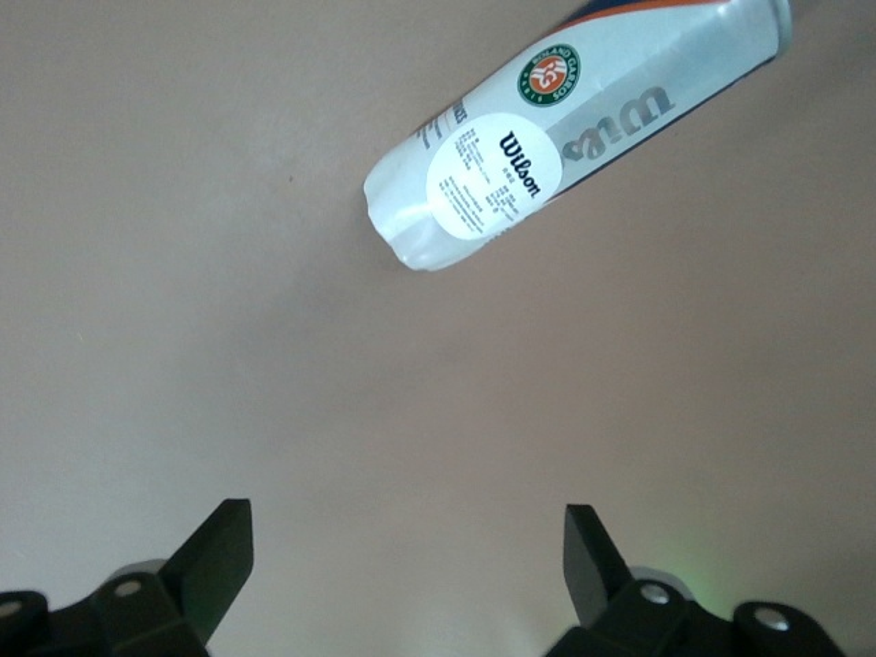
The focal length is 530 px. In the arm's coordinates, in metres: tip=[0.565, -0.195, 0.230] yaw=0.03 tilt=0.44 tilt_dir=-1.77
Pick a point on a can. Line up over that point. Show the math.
Can: pixel (624, 67)
Going straight down, the gripper lands at: (462, 254)
Error right in the image ≈ 0.079 m
Error up in the image ≈ 0.122 m
Image right, in the arm's axes = (cos(yaw), sin(yaw)) = (cos(0.03), sin(0.03)) = (1.000, 0.030)
Image up, in the arm's axes = (-sin(yaw), cos(yaw)) = (-0.030, 1.000)
Move = error right × image right + error up × image up = 0.079 × (1.000, 0.030) + 0.122 × (-0.030, 1.000) = (0.075, 0.124) m
New position = tip + move = (0.565, -0.195) + (0.075, 0.124) = (0.640, -0.071) m
Length of the move = √(0.075² + 0.124²) = 0.145 m
Lined up before the move (within 0.02 m)? 0.145 ≥ 0.02, so no
